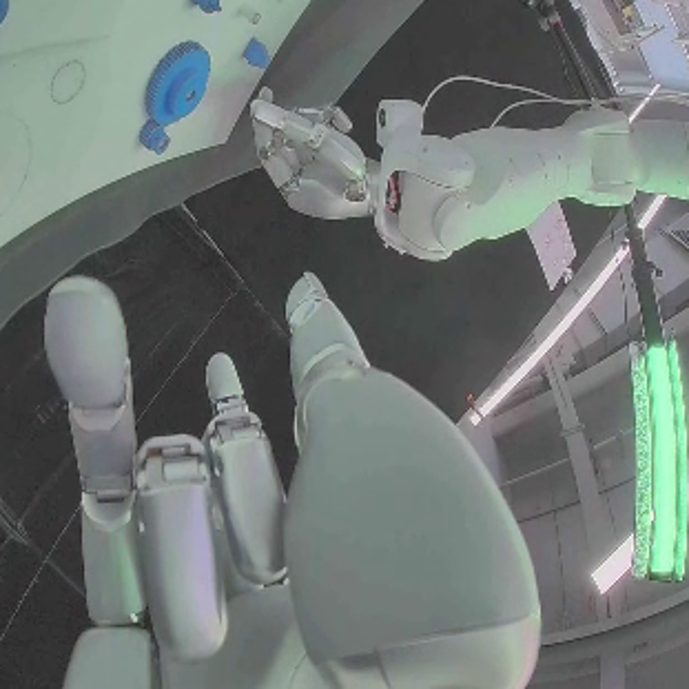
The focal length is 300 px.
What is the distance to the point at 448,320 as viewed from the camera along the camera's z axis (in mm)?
1171

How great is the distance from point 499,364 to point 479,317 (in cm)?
20.4

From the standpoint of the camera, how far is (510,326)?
3.923ft

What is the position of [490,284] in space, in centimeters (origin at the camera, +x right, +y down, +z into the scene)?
(58.9, -20.6, 114.4)

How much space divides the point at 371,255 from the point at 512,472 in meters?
2.321

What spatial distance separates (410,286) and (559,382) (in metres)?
2.231

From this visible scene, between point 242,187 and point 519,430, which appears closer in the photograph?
point 242,187

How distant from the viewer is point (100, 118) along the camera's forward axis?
150 millimetres

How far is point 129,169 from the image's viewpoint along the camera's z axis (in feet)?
0.738

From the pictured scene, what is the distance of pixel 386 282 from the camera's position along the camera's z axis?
1.112m

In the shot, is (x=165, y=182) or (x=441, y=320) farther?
(x=441, y=320)

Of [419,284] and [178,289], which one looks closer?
[178,289]

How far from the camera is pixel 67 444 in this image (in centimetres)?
50.5

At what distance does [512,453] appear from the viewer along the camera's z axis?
2487mm

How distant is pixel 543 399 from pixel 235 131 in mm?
3056

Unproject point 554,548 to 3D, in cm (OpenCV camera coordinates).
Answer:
(203.6, 142.9, 216.3)

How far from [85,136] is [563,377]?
323.2 centimetres

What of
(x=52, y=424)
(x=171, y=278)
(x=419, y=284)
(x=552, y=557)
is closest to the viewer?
(x=52, y=424)

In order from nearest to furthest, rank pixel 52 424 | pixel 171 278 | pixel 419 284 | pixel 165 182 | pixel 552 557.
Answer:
pixel 165 182
pixel 52 424
pixel 171 278
pixel 419 284
pixel 552 557

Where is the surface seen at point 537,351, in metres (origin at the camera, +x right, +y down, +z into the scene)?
(1.597, -0.006, 2.226)

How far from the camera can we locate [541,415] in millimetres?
2504

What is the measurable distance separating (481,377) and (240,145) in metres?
1.183

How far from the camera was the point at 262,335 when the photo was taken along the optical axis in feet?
3.593
